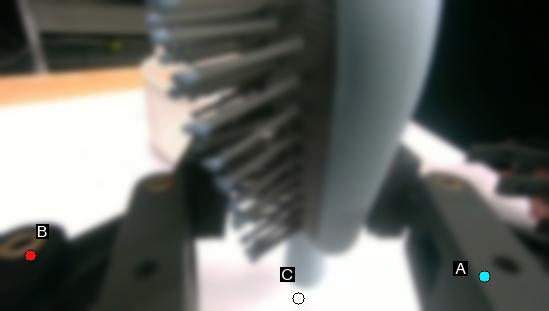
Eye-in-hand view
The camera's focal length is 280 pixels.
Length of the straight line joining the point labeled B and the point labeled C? About 21.1cm
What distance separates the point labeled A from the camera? About 5.0cm
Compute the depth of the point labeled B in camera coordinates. About 5.6cm
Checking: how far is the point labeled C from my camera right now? About 23.0cm
